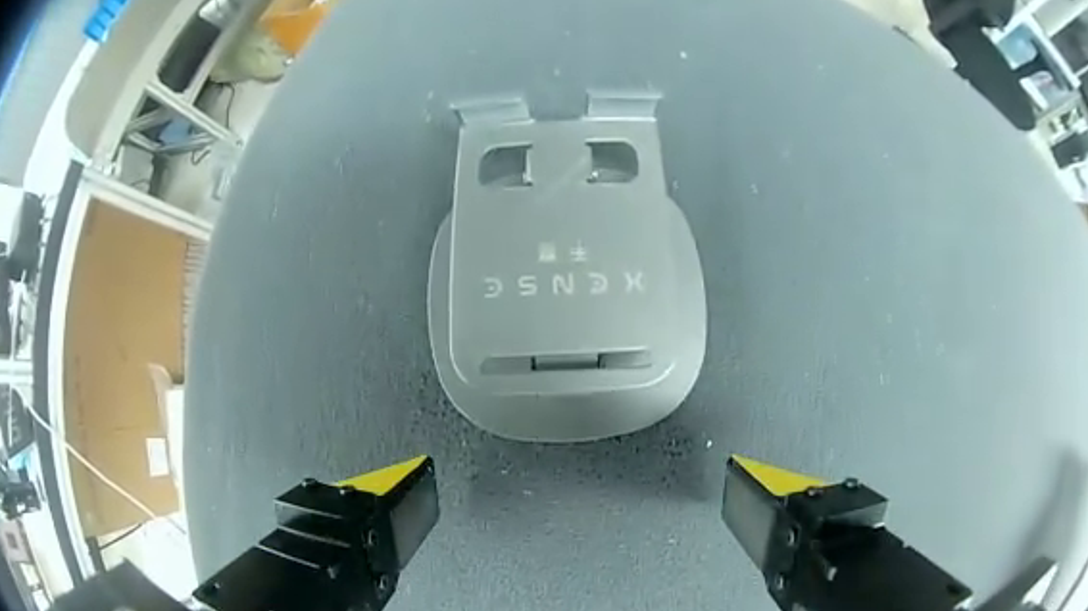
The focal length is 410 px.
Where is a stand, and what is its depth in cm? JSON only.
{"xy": [564, 302], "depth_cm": 10.2}
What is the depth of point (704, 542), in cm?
11.5
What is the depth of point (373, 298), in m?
0.122
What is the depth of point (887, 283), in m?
0.125
